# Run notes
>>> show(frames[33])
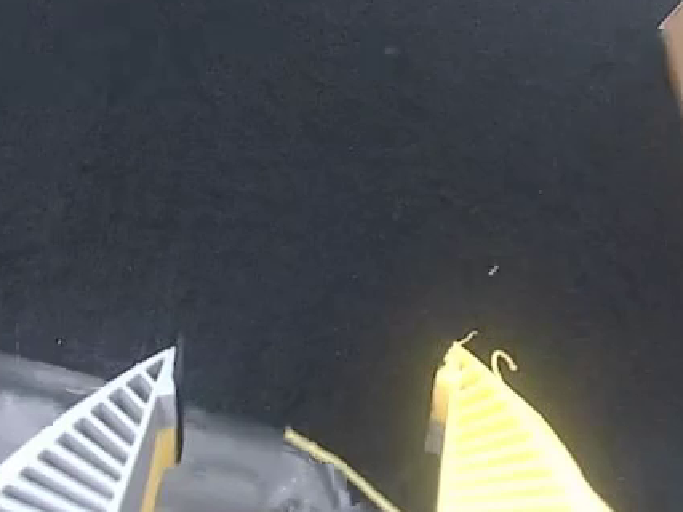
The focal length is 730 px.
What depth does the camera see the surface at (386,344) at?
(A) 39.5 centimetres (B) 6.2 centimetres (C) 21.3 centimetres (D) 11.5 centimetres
C
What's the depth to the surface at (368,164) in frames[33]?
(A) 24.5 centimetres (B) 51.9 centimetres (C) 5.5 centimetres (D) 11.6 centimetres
A
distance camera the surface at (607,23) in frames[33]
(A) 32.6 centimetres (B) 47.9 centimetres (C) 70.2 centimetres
A
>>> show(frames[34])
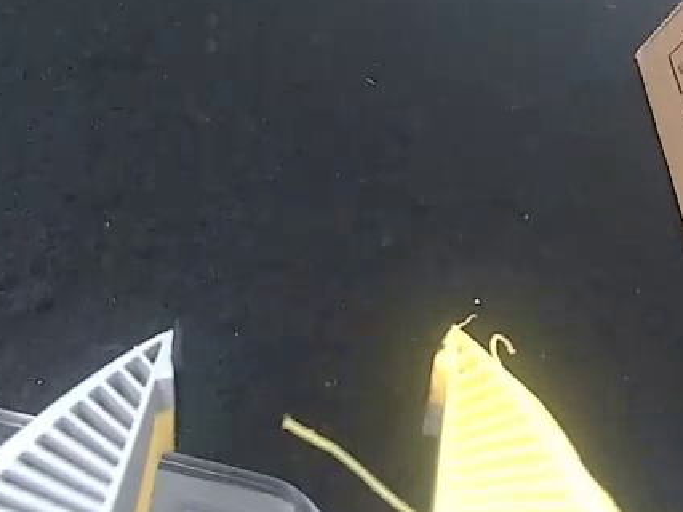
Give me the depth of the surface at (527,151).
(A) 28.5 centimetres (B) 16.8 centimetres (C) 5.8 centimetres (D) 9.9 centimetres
A
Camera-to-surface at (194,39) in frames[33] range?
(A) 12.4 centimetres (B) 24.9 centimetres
B
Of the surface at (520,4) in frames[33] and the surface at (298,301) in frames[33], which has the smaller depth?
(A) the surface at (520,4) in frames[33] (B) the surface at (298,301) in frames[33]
B
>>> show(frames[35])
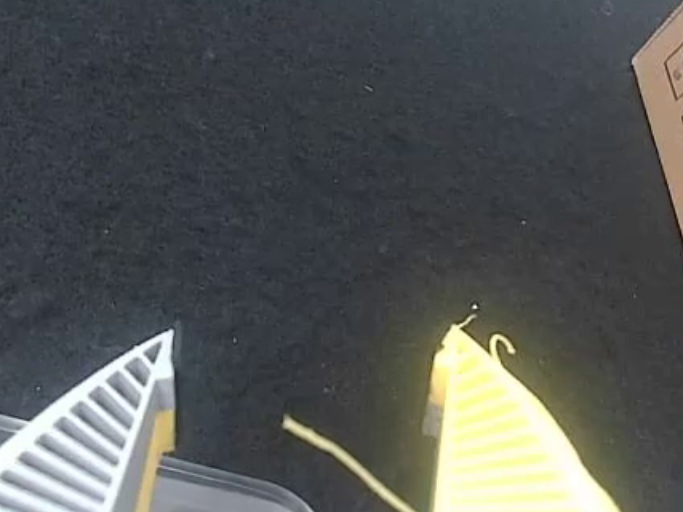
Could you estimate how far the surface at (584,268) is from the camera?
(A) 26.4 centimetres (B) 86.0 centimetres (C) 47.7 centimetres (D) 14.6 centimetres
A
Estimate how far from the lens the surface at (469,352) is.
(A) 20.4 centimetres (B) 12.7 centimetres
B
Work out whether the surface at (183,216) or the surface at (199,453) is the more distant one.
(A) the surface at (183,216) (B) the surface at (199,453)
A
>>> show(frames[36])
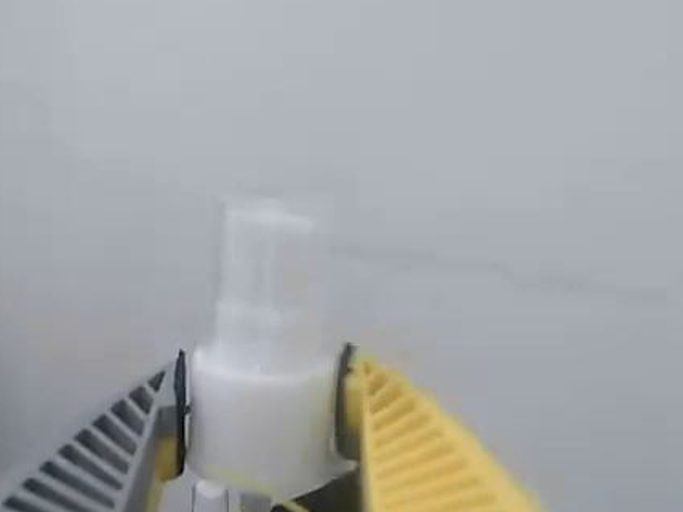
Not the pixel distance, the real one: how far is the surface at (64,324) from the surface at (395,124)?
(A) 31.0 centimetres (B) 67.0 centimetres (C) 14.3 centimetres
B
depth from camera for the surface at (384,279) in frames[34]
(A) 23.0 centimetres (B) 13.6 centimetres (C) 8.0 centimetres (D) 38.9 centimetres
A
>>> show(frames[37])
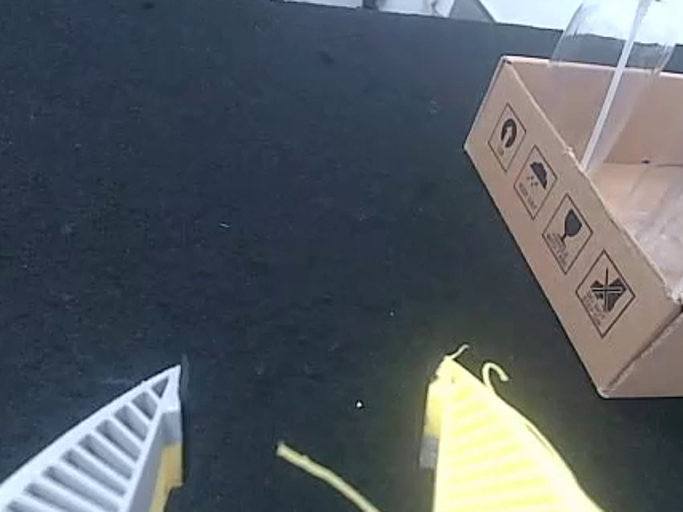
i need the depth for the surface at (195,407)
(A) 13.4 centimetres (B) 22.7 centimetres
B
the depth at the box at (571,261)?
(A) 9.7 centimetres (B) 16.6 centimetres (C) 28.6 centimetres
C
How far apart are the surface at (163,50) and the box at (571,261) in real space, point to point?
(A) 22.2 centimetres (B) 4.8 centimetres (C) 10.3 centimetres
A
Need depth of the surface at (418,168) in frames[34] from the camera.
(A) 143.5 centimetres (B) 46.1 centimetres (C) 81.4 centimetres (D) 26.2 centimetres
D
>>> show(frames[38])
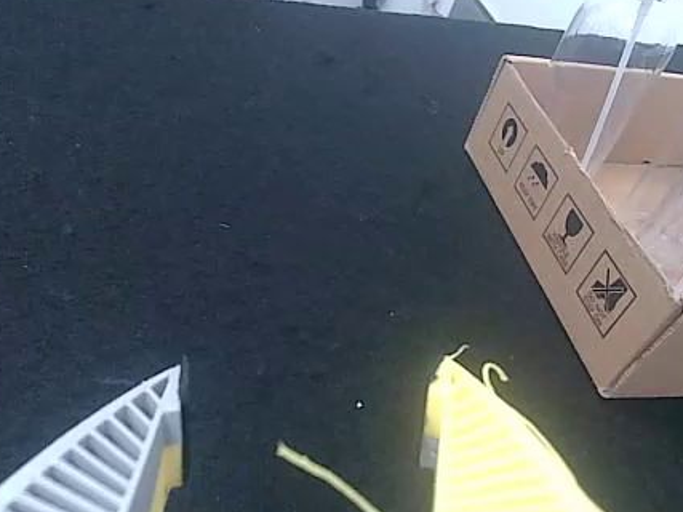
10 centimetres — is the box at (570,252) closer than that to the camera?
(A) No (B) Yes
A
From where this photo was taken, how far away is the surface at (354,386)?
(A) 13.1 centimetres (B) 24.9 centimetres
B
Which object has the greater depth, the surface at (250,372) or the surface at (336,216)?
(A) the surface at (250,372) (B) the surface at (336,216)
B
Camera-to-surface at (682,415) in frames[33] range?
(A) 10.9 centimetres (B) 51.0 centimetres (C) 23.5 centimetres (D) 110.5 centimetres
C
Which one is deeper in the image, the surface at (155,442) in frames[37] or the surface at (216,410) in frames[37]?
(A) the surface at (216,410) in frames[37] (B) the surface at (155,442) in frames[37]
A
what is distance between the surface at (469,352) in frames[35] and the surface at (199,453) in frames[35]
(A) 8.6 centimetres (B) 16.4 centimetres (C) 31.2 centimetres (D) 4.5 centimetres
A
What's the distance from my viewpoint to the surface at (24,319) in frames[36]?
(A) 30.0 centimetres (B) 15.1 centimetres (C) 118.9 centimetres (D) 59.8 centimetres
C
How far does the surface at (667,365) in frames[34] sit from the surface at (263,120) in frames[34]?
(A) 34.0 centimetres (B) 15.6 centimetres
B
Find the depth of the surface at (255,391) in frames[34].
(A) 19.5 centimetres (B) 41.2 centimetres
A
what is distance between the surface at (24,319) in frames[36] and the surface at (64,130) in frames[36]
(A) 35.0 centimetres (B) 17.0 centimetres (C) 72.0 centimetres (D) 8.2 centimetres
A
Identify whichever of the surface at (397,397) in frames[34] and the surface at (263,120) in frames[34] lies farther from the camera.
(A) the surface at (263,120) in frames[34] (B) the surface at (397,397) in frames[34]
A
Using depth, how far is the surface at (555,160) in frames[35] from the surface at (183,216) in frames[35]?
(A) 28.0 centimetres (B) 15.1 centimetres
B
